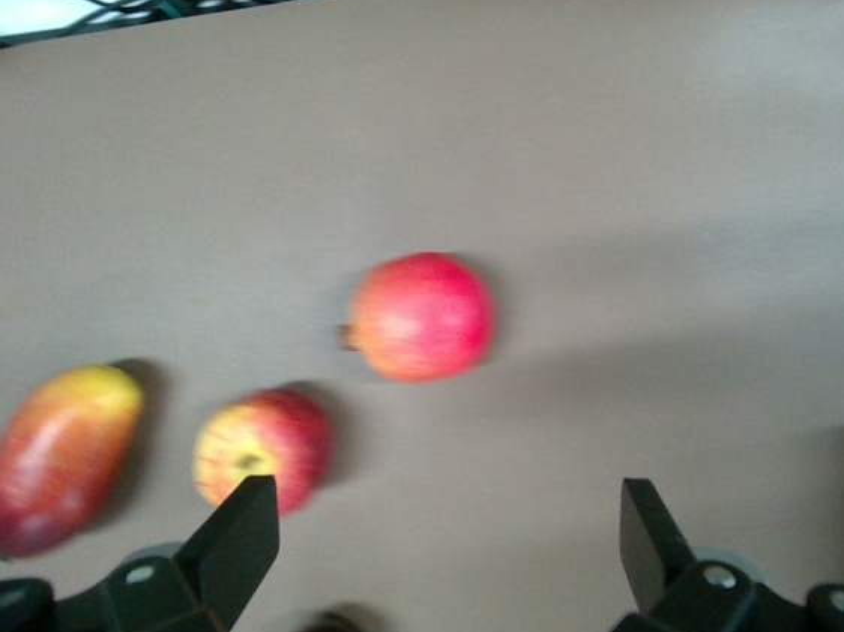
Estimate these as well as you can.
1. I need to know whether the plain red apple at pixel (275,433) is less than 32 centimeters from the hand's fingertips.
Yes
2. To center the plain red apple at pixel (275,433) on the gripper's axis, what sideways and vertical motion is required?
Left by 10.2 centimeters and down by 2.8 centimeters
